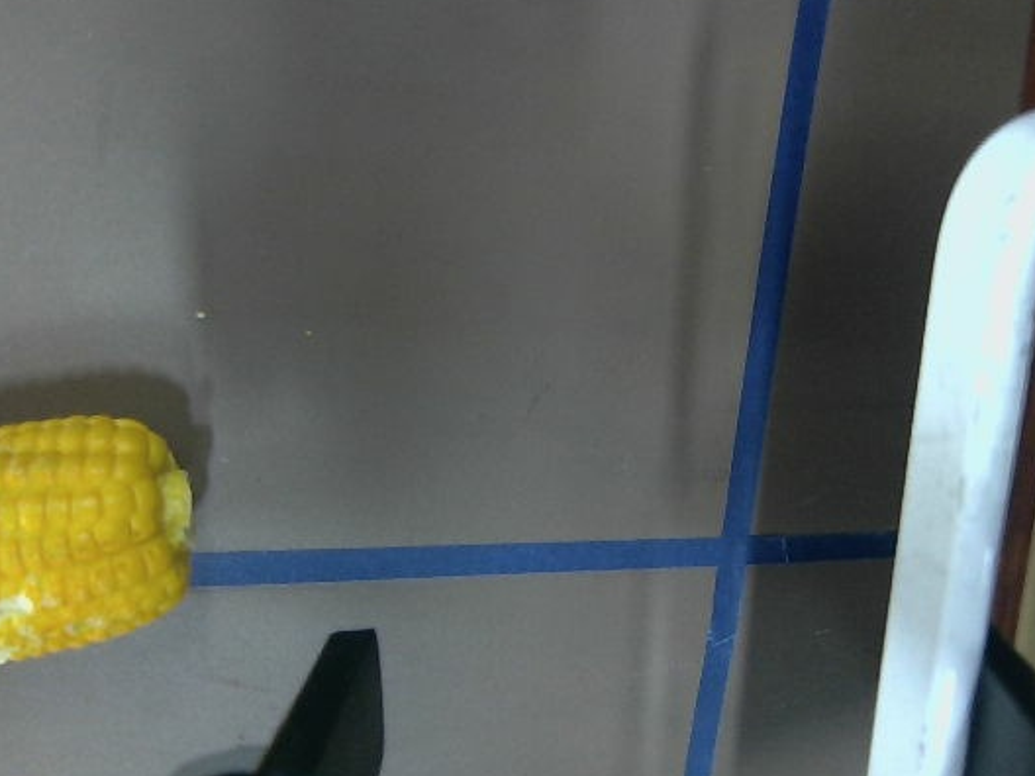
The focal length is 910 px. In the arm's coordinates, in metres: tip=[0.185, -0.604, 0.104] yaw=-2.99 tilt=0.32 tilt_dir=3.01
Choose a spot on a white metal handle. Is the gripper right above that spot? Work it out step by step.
White metal handle: pixel (967, 436)
Where the gripper would land: (507, 444)
Error right in the picture ≈ 0.029 m
Error up in the picture ≈ 0.049 m
Picture right, in the arm's axes = (cos(yaw), sin(yaw)) = (cos(-2.99), sin(-2.99)) = (-0.989, -0.151)
Picture up, in the arm's axes = (-sin(yaw), cos(yaw)) = (0.151, -0.989)
Move = error right · picture right + error up · picture up = 0.029 · (-0.989, -0.151) + 0.049 · (0.151, -0.989) = (-0.021, -0.053) m
New position = tip + move = (0.185, -0.604) + (-0.021, -0.053) = (0.164, -0.657) m
Distance to move = √((-0.021)² + (-0.053)²) = 0.057 m
Lined up (within 0.02 m)? 0.057 ≥ 0.02, so no
